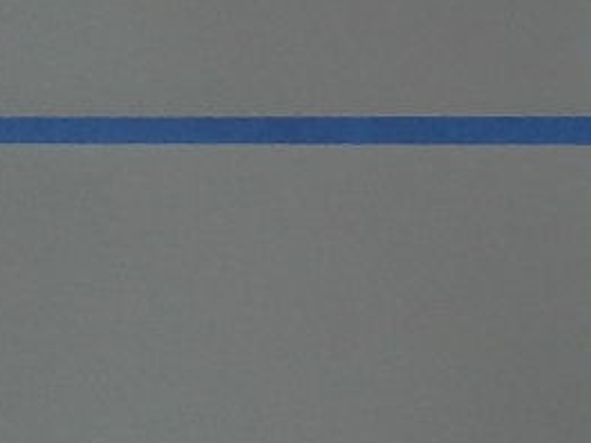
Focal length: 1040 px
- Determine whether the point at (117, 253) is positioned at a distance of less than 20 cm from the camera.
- No
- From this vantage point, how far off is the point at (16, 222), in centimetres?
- ~38.5 cm
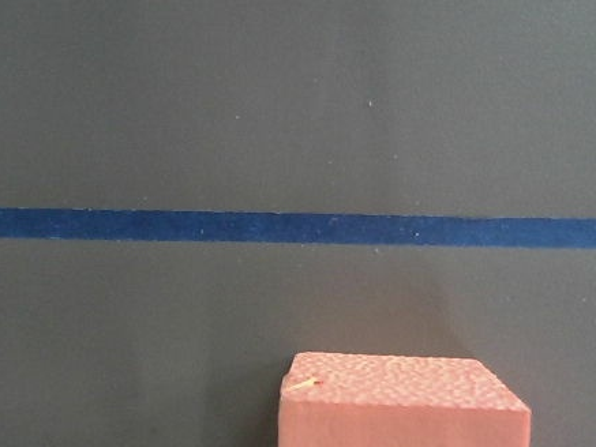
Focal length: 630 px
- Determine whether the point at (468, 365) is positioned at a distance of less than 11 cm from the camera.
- No
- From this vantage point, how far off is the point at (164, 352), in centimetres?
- ~21.1 cm
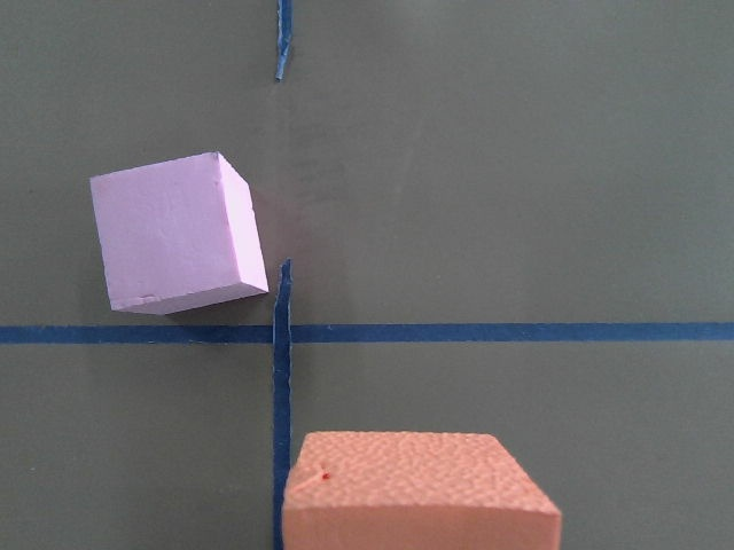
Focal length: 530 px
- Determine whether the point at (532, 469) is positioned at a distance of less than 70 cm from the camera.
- Yes
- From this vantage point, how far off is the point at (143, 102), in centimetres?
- ~29.7 cm
